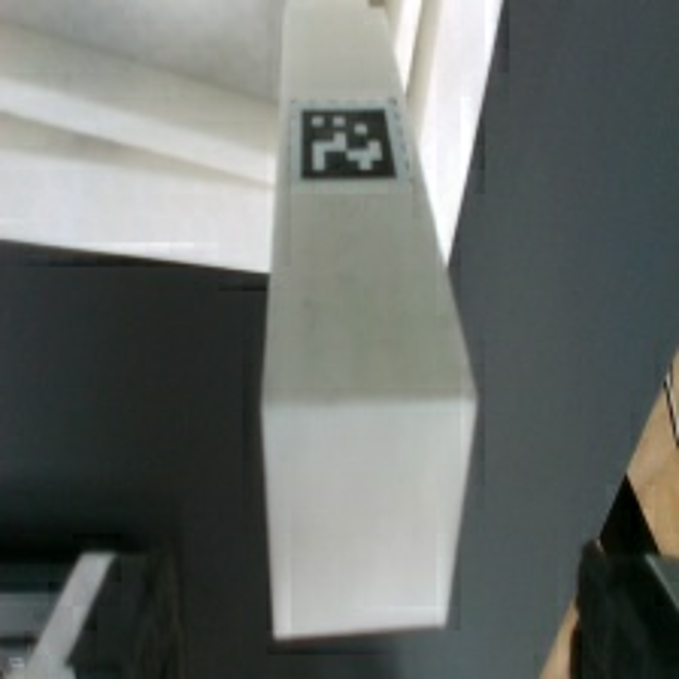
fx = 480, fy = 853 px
### Find the distance between point (207, 553) and the camera.
27.9 centimetres

### What's the depth of point (180, 550) in this frame?
27.5 centimetres

### What depth would a depth sensor at the camera report for point (134, 362)?
22.5 centimetres

### Find the depth of point (201, 568).
28.3 centimetres

